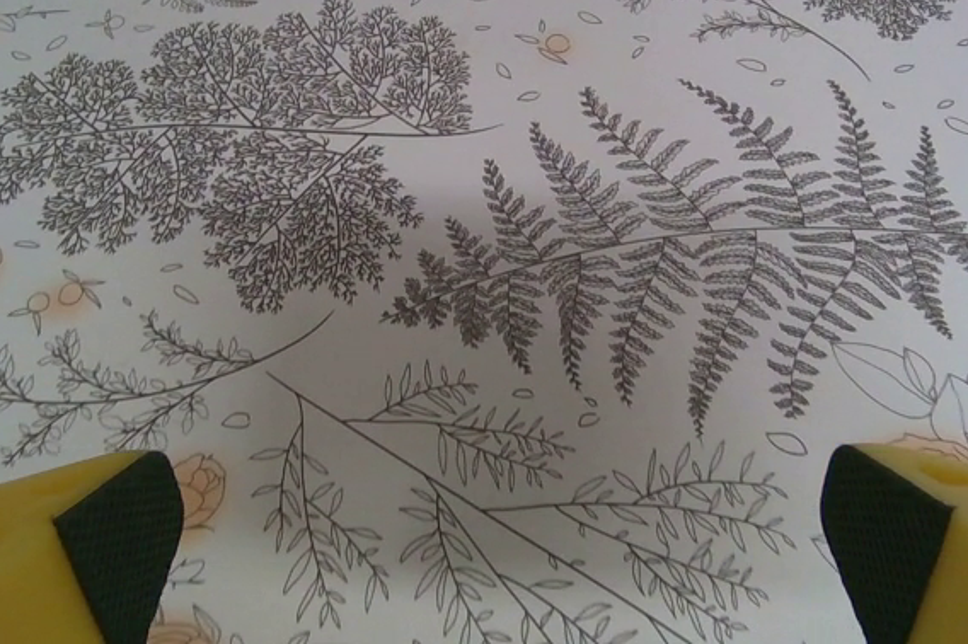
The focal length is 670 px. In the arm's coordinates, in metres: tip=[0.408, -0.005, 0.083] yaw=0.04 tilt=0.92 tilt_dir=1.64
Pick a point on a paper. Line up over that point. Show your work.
Paper: at (498, 191)
Where the gripper would land: (512, 514)
Offset right in the image ≈ -0.002 m
Offset up in the image ≈ 0.084 m
Image right, in the arm's axes = (cos(yaw), sin(yaw)) = (cos(0.04), sin(0.04)) = (0.999, 0.040)
Image up, in the arm's axes = (-sin(yaw), cos(yaw)) = (-0.040, 0.999)
Move = offset right × image right + offset up × image up = -0.002 × (0.999, 0.040) + 0.084 × (-0.040, 0.999) = (-0.005, 0.084) m
Target = tip + move = (0.408, -0.005) + (-0.005, 0.084) = (0.403, 0.079) m
Length of the move = √((-0.005)² + 0.084²) = 0.084 m
Lined up before the move (within 0.02 m)? 0.084 ≥ 0.02, so no
